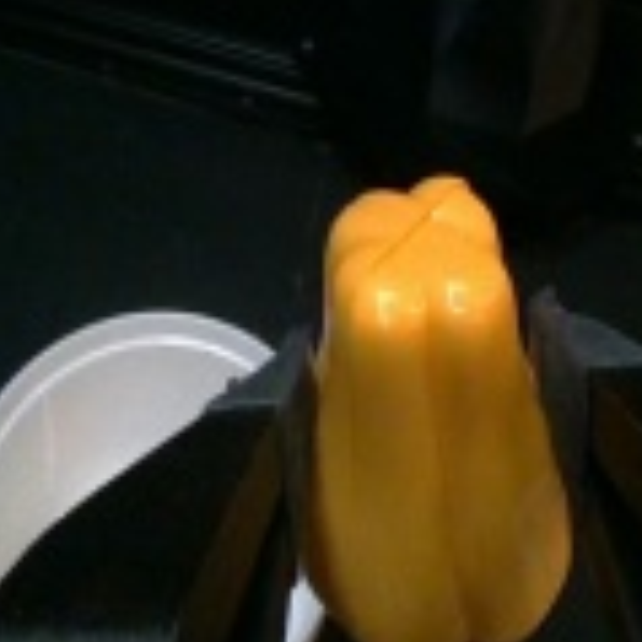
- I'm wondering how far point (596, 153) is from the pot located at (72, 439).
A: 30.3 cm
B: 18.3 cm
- A
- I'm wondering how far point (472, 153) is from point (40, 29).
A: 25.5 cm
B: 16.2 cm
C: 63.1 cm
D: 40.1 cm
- A
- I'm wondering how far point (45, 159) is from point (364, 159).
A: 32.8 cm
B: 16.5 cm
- B
